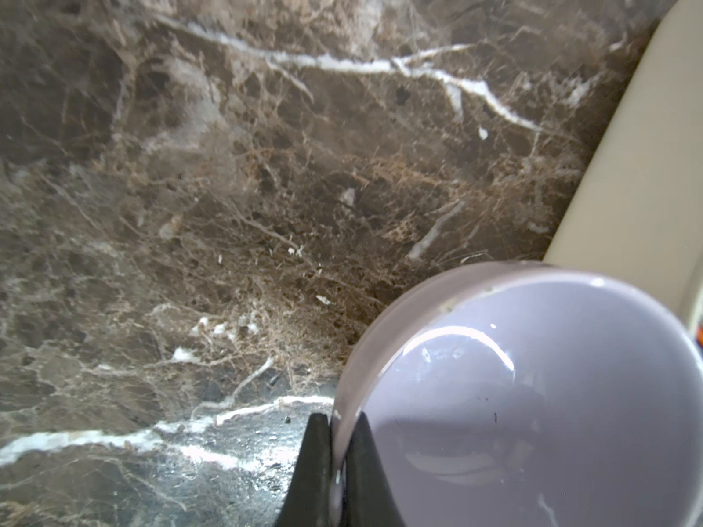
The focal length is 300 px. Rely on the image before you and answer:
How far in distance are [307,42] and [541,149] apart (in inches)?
5.52

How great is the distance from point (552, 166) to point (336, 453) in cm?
18.7

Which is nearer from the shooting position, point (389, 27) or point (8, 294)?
point (8, 294)

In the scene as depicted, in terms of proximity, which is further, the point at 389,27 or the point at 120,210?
the point at 389,27

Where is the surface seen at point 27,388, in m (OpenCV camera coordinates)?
(-0.138, 0.049, 0.118)

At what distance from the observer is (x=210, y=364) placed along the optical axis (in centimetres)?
13.6

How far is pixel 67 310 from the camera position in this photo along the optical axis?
4.70 inches

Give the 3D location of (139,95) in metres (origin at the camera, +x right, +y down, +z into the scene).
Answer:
(-0.091, -0.067, 0.121)

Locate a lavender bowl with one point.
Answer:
(533,402)

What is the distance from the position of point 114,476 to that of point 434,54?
0.805 ft

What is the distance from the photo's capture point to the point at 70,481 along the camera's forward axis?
0.124 meters

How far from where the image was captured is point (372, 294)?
0.509ft

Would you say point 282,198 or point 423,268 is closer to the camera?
point 282,198

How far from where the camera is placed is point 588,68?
7.13 inches

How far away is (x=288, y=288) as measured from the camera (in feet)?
0.471

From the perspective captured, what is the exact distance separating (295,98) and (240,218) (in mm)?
59

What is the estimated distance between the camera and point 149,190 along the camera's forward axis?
0.125 meters

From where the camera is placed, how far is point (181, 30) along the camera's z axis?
124 millimetres
